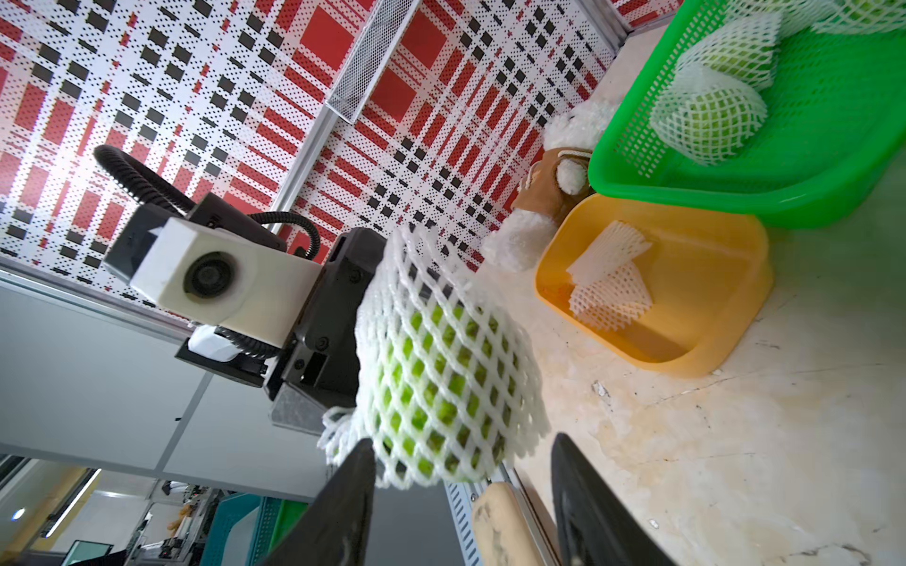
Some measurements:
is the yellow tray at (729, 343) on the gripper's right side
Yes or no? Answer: yes
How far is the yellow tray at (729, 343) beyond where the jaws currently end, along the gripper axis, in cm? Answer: approximately 16.7cm
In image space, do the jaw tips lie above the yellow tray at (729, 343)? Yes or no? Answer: no
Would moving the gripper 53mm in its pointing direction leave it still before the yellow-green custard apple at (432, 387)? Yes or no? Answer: no
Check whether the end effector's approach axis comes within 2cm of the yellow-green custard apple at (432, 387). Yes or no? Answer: yes
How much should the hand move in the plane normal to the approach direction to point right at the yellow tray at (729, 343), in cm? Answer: right by 24.1cm and down by 8.6cm
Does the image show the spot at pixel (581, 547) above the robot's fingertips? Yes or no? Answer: no
